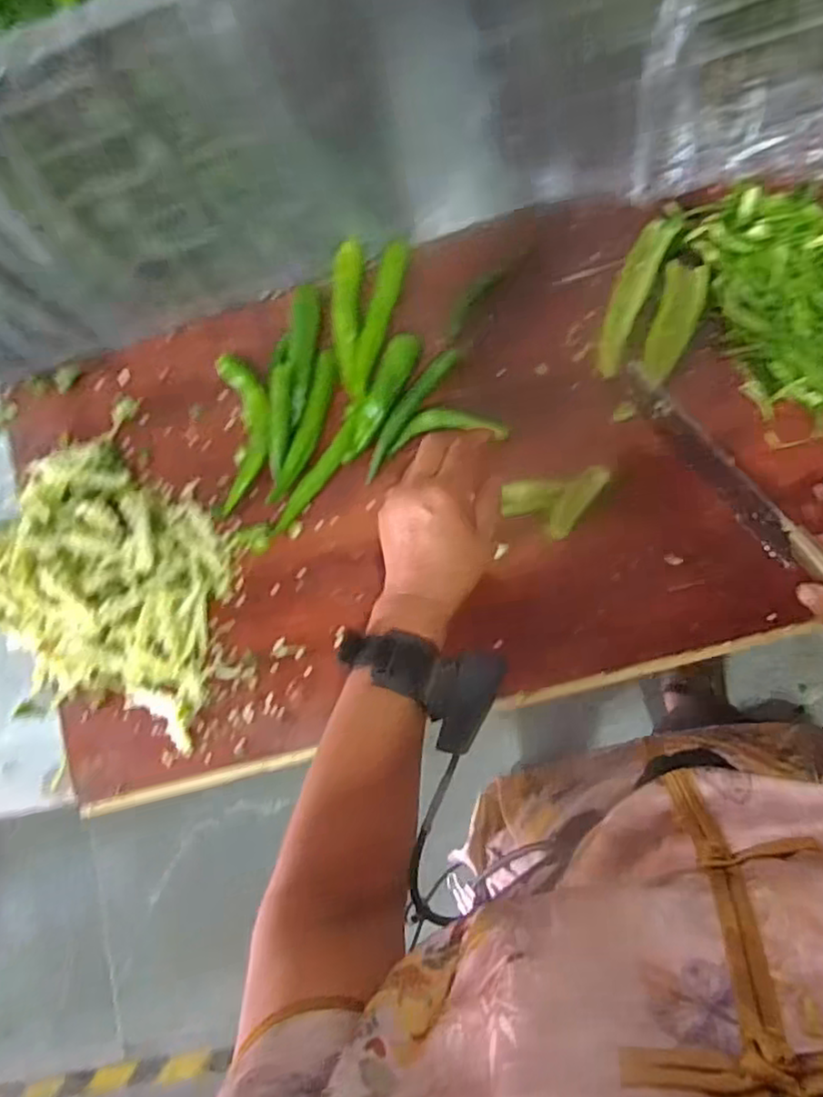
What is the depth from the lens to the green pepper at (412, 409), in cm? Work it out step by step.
Edge pixels: (456, 350), (368, 474)
Actual size across the line of sight ≈ 12.5 cm
Size in the image = √((456 − 368)² + (474 − 350)²) = 152 px
Focal length ≈ 680 px
Distance from the camera = focal length × actual size ÷ size in the image = 680 × 12.5 ÷ 152 = 55.9 cm
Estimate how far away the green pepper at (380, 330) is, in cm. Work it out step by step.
Edge pixels: (398, 242), (359, 396)
Actual size across the line of sight ≈ 13.4 cm
Size in the image = √((398 − 359)² + (396 − 242)²) = 159 px
Distance from the camera = focal length × actual size ÷ size in the image = 680 × 13.4 ÷ 159 = 57.3 cm
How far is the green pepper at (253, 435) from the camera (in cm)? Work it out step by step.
Edge pixels: (225, 354), (230, 516)
Actual size across the line of sight ≈ 13.6 cm
Size in the image = √((230 − 225)² + (516 − 354)²) = 162 px
Distance from the camera = focal length × actual size ÷ size in the image = 680 × 13.6 ÷ 162 = 57.1 cm
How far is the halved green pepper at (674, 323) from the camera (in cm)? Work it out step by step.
Edge pixels: (691, 265), (657, 386)
Actual size across the line of sight ≈ 9.9 cm
Size in the image = √((691 − 657)² + (386 − 265)²) = 126 px
Distance from the camera = focal length × actual size ÷ size in the image = 680 × 9.9 ÷ 126 = 53.4 cm
